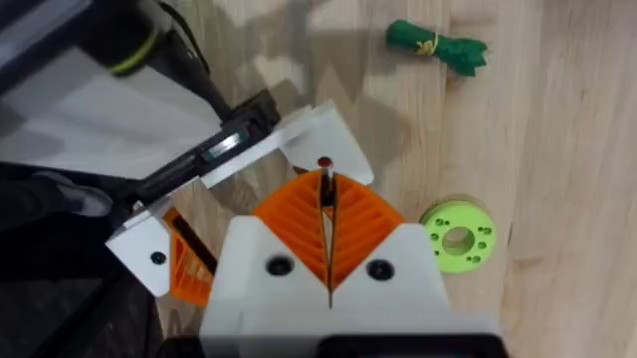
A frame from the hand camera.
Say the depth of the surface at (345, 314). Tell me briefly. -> The surface at (345, 314) lies at roughly 11.4 cm from the camera.
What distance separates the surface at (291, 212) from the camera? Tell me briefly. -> From the viewpoint of this photo, the surface at (291, 212) is 16.9 cm away.
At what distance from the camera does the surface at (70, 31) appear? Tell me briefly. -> The depth of the surface at (70, 31) is 8.5 cm.
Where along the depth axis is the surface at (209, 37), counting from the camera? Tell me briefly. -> The surface at (209, 37) has a depth from the camera of 36.9 cm.
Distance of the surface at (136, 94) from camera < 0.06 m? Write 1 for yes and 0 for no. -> 0
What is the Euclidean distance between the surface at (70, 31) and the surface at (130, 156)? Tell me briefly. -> Taking depth into account, the surface at (70, 31) and the surface at (130, 156) are 10.0 cm apart.
